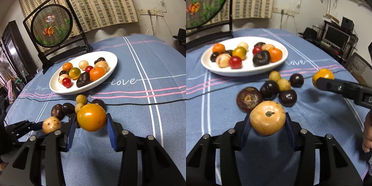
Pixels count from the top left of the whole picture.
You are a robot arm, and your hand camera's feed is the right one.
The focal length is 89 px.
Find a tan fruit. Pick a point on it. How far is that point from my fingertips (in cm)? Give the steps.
Where the fingertips would meet: at (267, 114), depth ~ 13.1 cm
Tan fruit: at (267, 118), depth ~ 9.9 cm
Ahead = object depth - fingertip depth = 9.9 - 13.1 = -3.2 cm
Right of the fingertips ~ 0.1 cm
Down from the fingertips ~ -0.4 cm
Distance = sqrt(ahead**2 + right**2 + down**2) = sqrt((-3.2)**2 + 0.1**2 + (-0.4)**2) = 3.2 cm
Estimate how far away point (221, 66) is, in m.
0.19
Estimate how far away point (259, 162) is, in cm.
8.7
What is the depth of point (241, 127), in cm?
8.5
